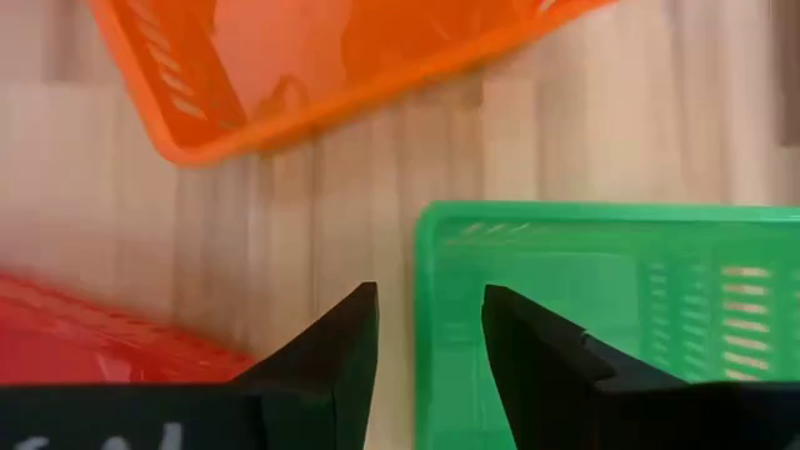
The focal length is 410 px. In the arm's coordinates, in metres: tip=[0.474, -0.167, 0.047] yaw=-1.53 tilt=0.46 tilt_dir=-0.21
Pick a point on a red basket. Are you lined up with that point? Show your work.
Red basket: pixel (73, 341)
Spot straight below the gripper: (412, 287)
Error right in the image ≈ -0.113 m
Error up in the image ≈ -0.017 m
Image right, in the arm's axes = (cos(yaw), sin(yaw)) = (cos(-1.53), sin(-1.53)) = (0.041, -0.999)
Image up, in the arm's axes = (-sin(yaw), cos(yaw)) = (0.999, 0.041)
Move = error right * image right + error up * image up = -0.113 * (0.041, -0.999) + (-0.017) * (0.999, 0.041) = (-0.022, 0.112) m
Goal = tip + move = (0.474, -0.167) + (-0.022, 0.112) = (0.452, -0.055) m
Length of the move = sqrt((-0.022)^2 + 0.112^2) = 0.114 m
Lined up (within 0.02 m)? 0.114 >= 0.02, so no
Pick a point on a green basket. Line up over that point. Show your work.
Green basket: pixel (673, 276)
Spot straight below the gripper: (412, 287)
Error right in the image ≈ 0.087 m
Error up in the image ≈ 0.004 m
Image right, in the arm's axes = (cos(yaw), sin(yaw)) = (cos(-1.53), sin(-1.53)) = (0.041, -0.999)
Image up, in the arm's axes = (-sin(yaw), cos(yaw)) = (0.999, 0.041)
Move = error right * image right + error up * image up = 0.087 * (0.041, -0.999) + 0.004 * (0.999, 0.041) = (0.008, -0.087) m
Goal = tip + move = (0.474, -0.167) + (0.008, -0.087) = (0.482, -0.254) m
Length of the move = sqrt(0.008^2 + (-0.087)^2) = 0.087 m
Lined up before the move (within 0.02 m)? 0.087 >= 0.02, so no
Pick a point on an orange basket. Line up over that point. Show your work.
Orange basket: pixel (251, 70)
Spot straight below the gripper: (412, 287)
Error right in the image ≈ -0.060 m
Error up in the image ≈ 0.078 m
Image right, in the arm's axes = (cos(yaw), sin(yaw)) = (cos(-1.53), sin(-1.53)) = (0.041, -0.999)
Image up, in the arm's axes = (-sin(yaw), cos(yaw)) = (0.999, 0.041)
Move = error right * image right + error up * image up = -0.060 * (0.041, -0.999) + 0.078 * (0.999, 0.041) = (0.075, 0.063) m
Goal = tip + move = (0.474, -0.167) + (0.075, 0.063) = (0.549, -0.104) m
Length of the move = sqrt(0.075^2 + 0.063^2) = 0.098 m
Lined up before the move (within 0.02 m)? 0.098 >= 0.02, so no
